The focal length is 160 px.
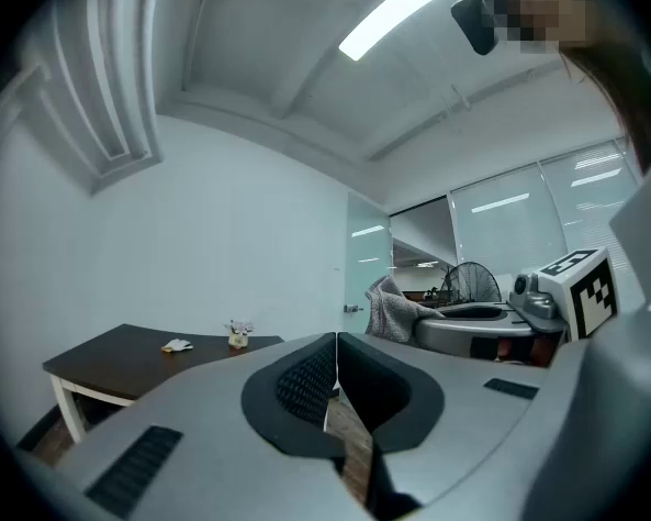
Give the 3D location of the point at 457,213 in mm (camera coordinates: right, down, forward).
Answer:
(1665, -588, 1696)

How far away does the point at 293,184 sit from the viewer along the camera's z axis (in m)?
1.707

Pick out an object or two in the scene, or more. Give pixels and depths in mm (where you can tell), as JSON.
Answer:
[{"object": "standing fan", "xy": [469, 281], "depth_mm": 1317}, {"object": "long strip light", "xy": [406, 12]}]

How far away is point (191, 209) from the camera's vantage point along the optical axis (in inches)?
44.62

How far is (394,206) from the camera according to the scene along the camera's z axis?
98.93 inches

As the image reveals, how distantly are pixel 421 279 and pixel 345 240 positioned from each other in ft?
8.541

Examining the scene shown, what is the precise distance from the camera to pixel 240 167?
140.0 cm

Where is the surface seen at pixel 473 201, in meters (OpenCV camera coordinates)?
(1.807, -0.714, 1.519)

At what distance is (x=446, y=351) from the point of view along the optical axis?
10.5 cm

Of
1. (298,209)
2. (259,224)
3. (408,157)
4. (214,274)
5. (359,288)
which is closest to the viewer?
(214,274)

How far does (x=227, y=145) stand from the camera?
133.6 centimetres

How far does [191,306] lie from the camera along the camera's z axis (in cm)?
106.1

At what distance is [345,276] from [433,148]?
2.380m

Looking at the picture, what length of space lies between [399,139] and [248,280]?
123.83 inches

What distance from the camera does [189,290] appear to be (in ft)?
3.512

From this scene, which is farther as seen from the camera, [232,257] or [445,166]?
[445,166]

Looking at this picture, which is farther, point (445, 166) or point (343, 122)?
point (343, 122)

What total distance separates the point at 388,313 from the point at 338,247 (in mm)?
1804
